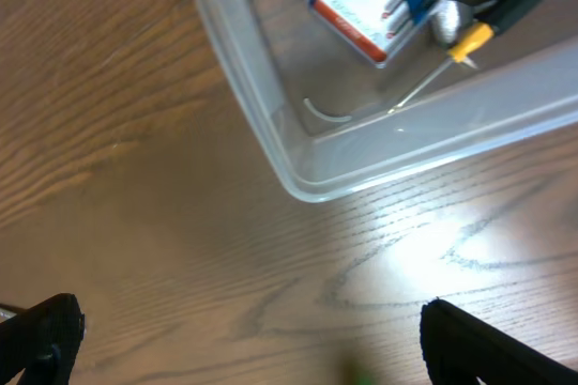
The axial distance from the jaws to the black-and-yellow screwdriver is 175 mm.
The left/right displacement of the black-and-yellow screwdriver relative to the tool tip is 148 mm right.
